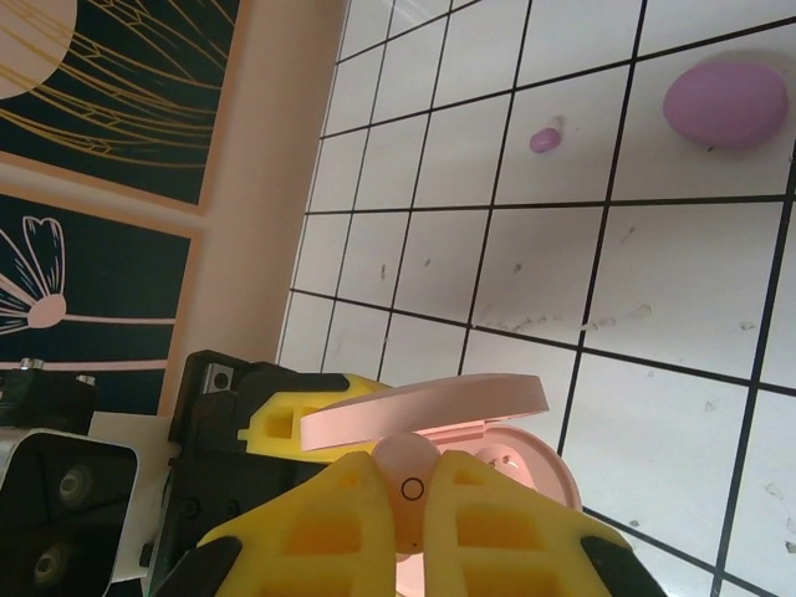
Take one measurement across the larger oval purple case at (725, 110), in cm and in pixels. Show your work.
Physical size ≈ 4.6 cm
Edges: (725, 62), (725, 147)
Apparent size = 147 - 62 = 85 px
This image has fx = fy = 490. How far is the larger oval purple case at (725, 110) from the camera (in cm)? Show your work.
Depth = focal length × physical size / apparent size = 490 × 4.6 / 85 = 26.5 cm
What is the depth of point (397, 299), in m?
0.48
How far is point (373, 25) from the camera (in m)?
0.58
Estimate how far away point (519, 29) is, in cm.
41.3
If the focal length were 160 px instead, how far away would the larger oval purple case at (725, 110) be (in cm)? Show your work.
Depth = focal length × physical size / apparent size = 160 × 4.6 / 85 = 8.7 cm
